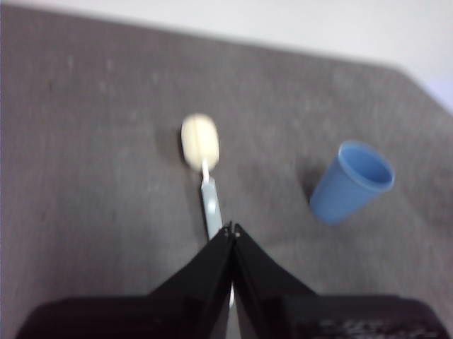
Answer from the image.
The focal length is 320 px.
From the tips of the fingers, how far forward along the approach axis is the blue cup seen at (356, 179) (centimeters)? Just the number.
26.0

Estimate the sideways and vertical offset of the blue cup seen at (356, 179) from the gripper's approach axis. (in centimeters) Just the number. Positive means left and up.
[-15.6, -8.2]

